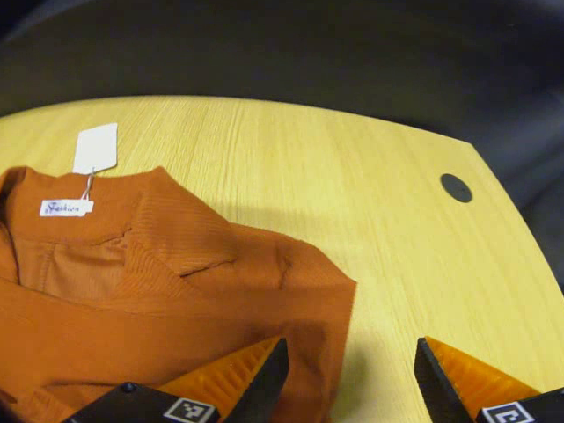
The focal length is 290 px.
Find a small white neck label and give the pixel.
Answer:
(66, 208)

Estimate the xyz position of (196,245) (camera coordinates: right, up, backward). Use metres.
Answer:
(-0.068, -0.028, -0.212)

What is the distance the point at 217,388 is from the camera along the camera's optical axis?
0.090 metres

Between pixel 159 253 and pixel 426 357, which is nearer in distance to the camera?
pixel 426 357

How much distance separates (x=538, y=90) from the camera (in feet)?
0.904

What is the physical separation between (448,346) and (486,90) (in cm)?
40.5

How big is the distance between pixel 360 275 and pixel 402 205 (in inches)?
5.07

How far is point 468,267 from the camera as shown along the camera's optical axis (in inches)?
10.60

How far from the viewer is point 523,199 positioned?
1.812ft

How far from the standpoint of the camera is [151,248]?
0.204 metres

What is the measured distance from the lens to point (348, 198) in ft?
1.005

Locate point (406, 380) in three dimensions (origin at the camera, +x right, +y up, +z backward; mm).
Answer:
(92, -158, -175)

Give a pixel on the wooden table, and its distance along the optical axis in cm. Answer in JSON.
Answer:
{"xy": [363, 201], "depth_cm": 30.6}

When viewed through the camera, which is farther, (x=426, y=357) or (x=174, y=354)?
(x=174, y=354)

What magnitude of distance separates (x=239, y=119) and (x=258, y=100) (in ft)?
0.171

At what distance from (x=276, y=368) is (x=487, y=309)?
25.7 centimetres

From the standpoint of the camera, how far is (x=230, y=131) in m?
0.332

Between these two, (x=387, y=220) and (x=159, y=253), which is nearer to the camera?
(x=159, y=253)

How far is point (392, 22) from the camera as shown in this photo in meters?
0.225
